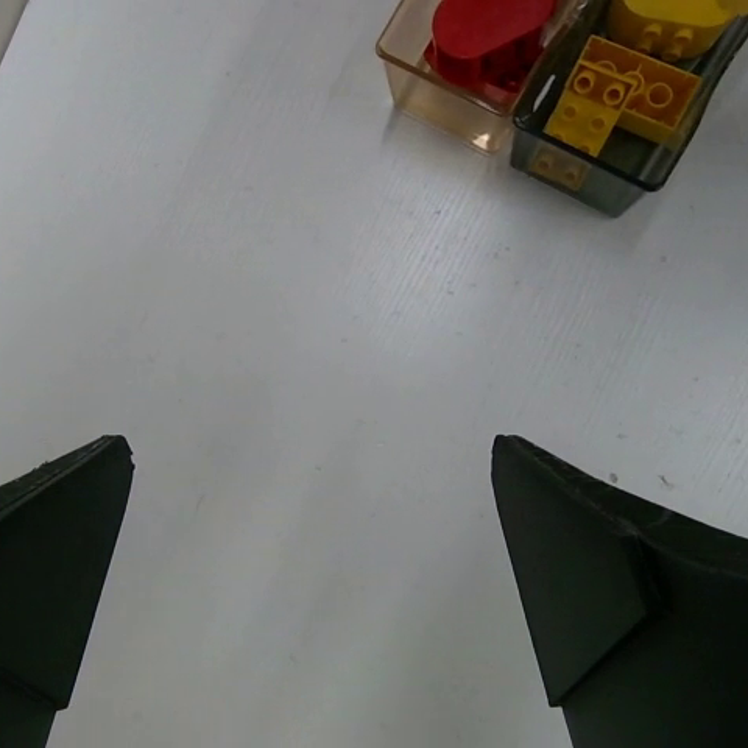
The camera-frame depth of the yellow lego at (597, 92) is three hundred thirty-two millimetres.
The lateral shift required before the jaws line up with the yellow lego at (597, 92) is one hundred fifty-four millimetres right.
